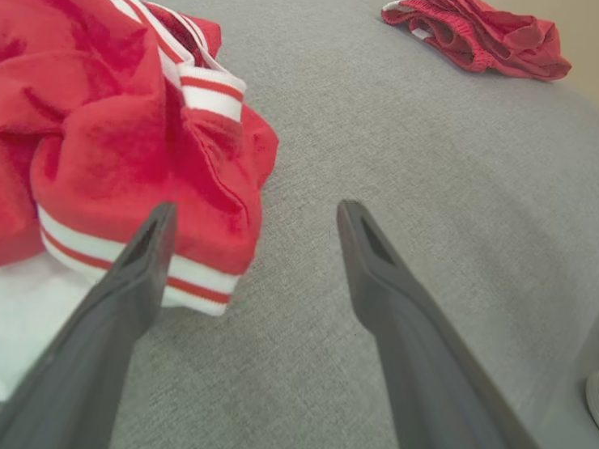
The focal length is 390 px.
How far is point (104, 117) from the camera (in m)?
0.12
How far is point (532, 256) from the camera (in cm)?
24.5
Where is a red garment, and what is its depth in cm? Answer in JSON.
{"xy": [488, 38], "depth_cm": 36.1}
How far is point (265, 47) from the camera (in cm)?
32.6
